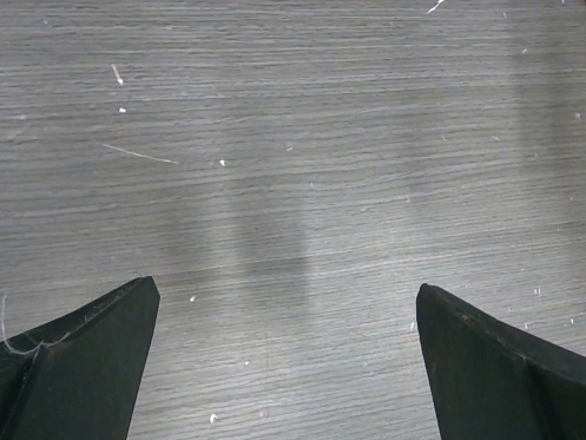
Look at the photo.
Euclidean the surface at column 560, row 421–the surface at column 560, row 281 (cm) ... 23.8
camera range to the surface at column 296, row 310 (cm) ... 24.5
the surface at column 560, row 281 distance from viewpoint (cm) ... 27.7
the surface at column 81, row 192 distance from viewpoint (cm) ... 22.4
